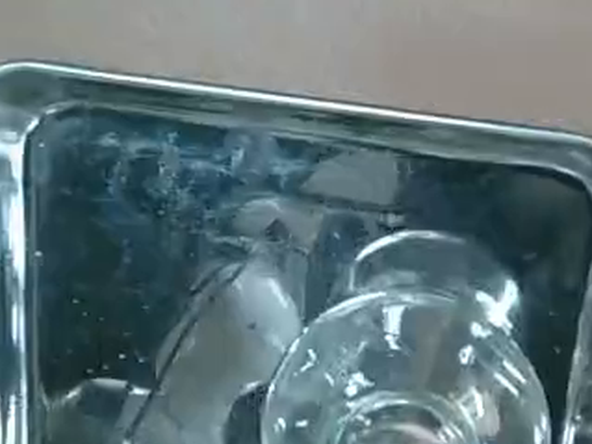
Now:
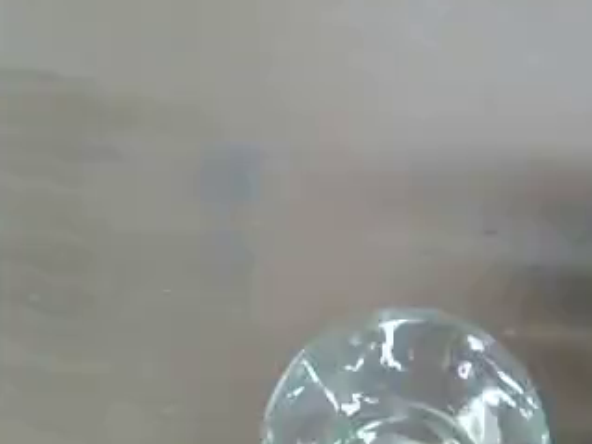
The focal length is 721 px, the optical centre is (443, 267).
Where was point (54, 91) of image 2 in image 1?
out of view
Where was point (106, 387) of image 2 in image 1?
out of view
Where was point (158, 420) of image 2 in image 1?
out of view
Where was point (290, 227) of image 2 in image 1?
out of view
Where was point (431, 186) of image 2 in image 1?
out of view
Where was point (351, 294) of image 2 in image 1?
out of view
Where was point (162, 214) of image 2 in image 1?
out of view
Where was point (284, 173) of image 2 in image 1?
out of view
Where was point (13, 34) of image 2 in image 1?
out of view
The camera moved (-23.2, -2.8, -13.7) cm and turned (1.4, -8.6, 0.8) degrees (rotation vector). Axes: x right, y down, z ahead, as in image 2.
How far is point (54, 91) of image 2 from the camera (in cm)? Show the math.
Same point in image 1: out of view, so can't triangulate
Depth ≈ 42.3 cm
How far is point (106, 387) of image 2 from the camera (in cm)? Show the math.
Same point in image 1: out of view, so can't triangulate
Depth ≈ 46.1 cm
